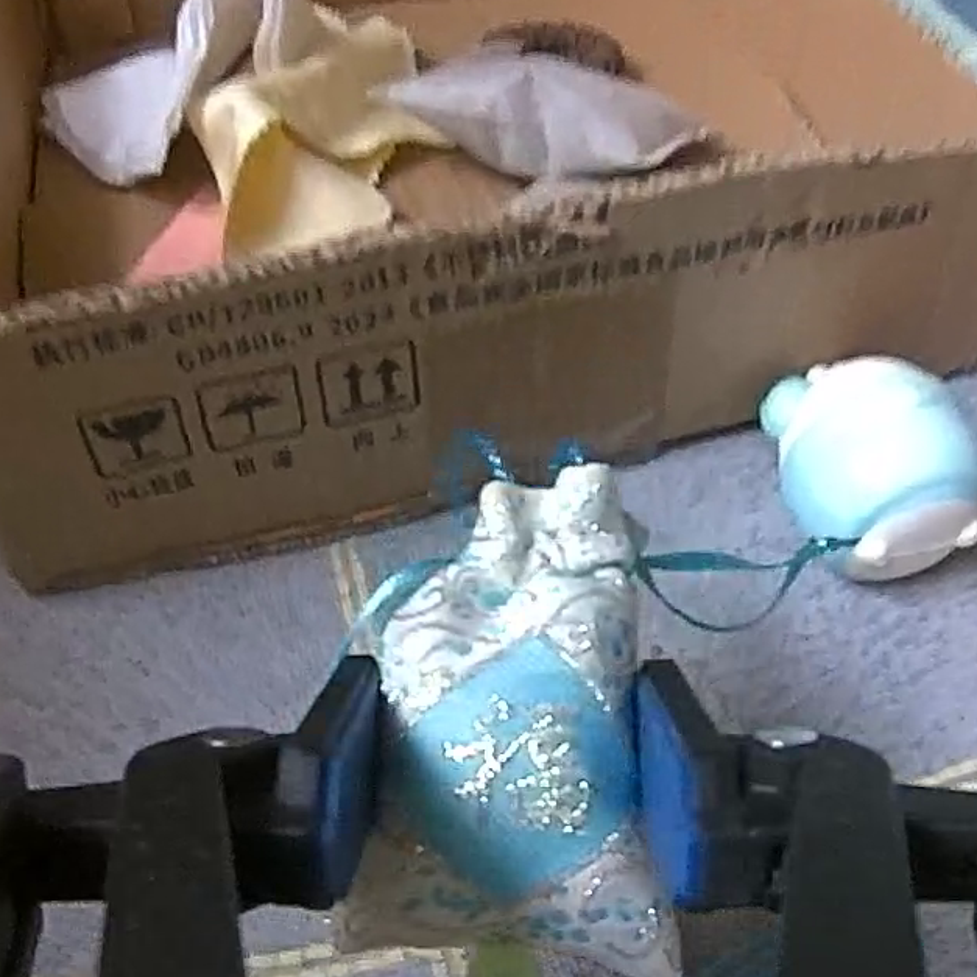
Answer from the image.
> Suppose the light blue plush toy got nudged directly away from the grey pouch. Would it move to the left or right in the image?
right
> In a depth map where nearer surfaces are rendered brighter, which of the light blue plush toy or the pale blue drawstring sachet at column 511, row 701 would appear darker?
the light blue plush toy
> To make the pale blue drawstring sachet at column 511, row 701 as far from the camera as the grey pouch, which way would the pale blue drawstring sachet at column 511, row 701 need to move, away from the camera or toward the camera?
away from the camera
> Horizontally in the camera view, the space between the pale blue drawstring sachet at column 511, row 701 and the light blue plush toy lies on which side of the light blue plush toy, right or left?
left
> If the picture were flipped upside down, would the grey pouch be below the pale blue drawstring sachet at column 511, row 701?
yes
